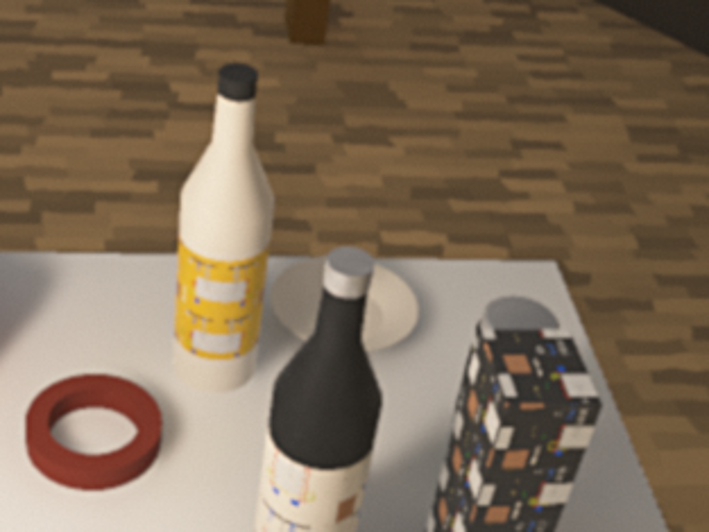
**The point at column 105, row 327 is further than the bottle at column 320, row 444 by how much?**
approximately 0.32 m

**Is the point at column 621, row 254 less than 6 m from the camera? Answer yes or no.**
yes

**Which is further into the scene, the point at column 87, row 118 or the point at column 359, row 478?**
the point at column 87, row 118

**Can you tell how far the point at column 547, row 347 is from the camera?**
approximately 0.85 m

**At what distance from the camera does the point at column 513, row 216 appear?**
approximately 2.66 m

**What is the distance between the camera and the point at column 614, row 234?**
approximately 2.65 m

